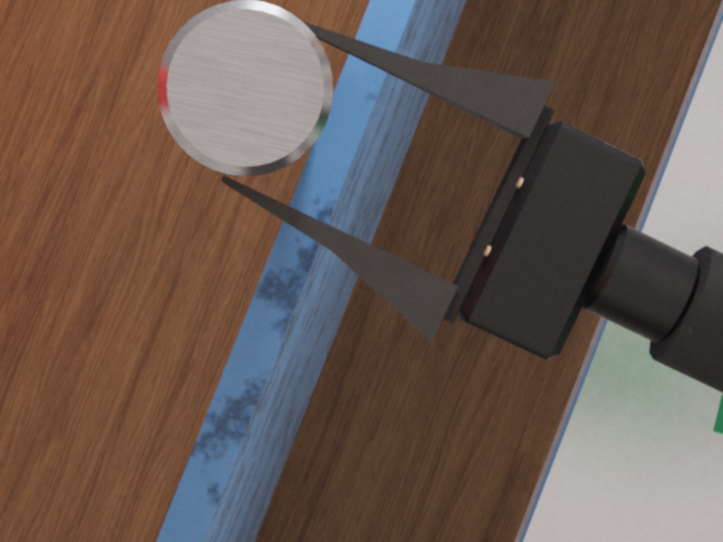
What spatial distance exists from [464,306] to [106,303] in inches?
41.34

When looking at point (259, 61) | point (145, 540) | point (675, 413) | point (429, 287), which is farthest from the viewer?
point (145, 540)

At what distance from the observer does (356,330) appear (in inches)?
71.33

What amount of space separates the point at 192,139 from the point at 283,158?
0.128ft

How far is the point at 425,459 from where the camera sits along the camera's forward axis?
5.918 ft

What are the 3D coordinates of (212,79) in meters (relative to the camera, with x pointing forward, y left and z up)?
(0.750, 0.062, 0.080)

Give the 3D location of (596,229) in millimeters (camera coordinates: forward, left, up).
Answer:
(807, -106, 19)

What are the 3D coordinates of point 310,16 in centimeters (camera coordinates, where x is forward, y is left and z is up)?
(183.1, 5.2, 26.0)

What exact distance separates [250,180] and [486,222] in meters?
1.027

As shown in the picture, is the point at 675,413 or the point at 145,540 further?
the point at 145,540

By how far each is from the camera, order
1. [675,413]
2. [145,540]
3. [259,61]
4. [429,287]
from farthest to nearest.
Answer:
[145,540] > [675,413] > [429,287] > [259,61]

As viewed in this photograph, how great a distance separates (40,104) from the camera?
5.989ft

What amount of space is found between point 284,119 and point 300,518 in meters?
1.093

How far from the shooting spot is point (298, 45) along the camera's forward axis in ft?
2.468

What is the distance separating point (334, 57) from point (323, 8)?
0.169ft

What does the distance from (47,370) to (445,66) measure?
1.083 meters

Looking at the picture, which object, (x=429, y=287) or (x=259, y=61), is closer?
(x=259, y=61)

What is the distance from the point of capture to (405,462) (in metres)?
1.804

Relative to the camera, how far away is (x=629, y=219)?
1818mm

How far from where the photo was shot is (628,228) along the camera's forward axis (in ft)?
2.672

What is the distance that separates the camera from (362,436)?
5.923 ft

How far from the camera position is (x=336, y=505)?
180.1 cm
